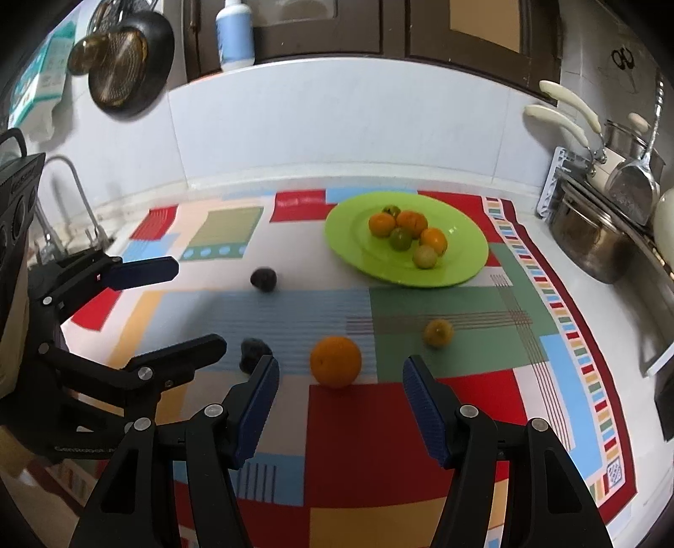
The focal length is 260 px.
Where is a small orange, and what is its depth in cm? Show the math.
Pixel: (335, 360)
Edge pixels: (335, 336), (335, 388)
Apparent size = 388 - 336 = 52 px
Actual size ≈ 3.9 cm
Distance from the camera = focal length * actual size / apparent size = 260 * 3.9 / 52 = 19.5 cm
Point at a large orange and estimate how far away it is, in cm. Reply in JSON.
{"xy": [408, 219], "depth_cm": 31.0}
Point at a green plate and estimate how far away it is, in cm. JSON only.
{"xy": [347, 232], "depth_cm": 33.2}
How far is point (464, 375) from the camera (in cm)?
20.0
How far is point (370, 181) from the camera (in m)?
0.408
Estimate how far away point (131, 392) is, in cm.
7.5
